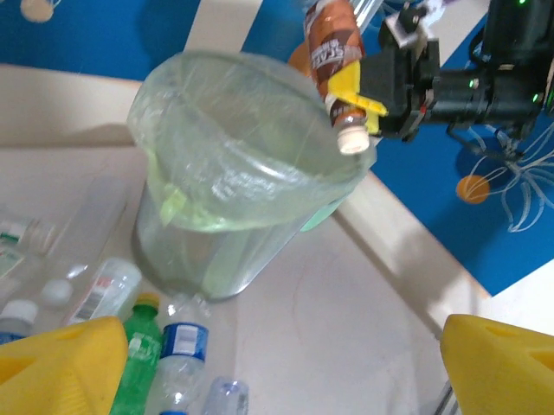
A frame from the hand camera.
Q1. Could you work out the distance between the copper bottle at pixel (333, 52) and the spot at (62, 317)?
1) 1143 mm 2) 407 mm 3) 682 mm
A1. 2)

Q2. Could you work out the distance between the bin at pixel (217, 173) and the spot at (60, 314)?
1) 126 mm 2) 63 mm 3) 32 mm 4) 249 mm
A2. 4)

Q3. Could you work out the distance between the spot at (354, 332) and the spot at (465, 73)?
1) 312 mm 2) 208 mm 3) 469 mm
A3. 3)

